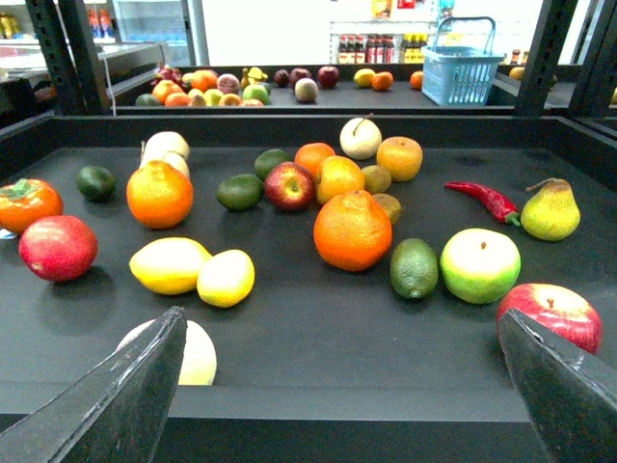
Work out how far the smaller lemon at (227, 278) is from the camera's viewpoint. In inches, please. Somewhere near 17.1 in.
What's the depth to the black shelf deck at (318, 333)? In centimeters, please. Close to 41.8 cm.
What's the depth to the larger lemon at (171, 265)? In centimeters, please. About 44.1 cm.
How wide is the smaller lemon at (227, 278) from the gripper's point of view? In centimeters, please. 6.7 cm wide.
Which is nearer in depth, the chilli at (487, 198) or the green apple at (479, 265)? Pretty sure it's the green apple.
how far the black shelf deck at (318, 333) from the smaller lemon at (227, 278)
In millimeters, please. Just about 119 mm.
